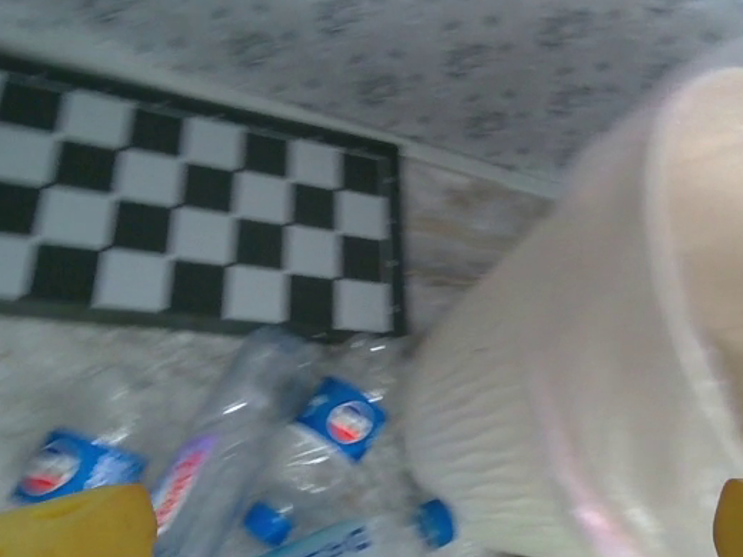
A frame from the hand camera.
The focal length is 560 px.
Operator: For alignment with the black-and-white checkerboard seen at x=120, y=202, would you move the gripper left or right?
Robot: Left
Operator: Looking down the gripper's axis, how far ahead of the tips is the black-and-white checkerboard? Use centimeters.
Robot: 30.5 cm
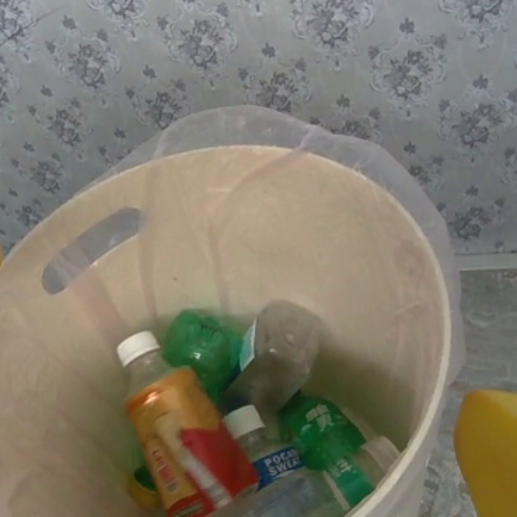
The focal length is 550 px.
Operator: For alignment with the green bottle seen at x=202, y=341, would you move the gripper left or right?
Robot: Right
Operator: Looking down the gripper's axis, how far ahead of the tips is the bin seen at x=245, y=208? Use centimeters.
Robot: 28.9 cm
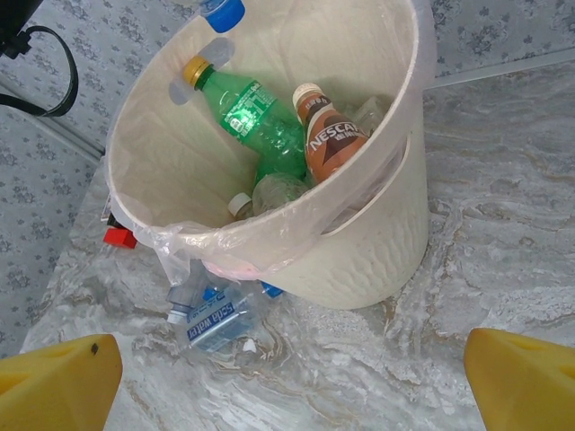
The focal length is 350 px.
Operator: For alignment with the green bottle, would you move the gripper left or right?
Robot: Left
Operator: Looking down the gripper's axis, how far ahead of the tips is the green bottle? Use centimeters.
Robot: 28.9 cm
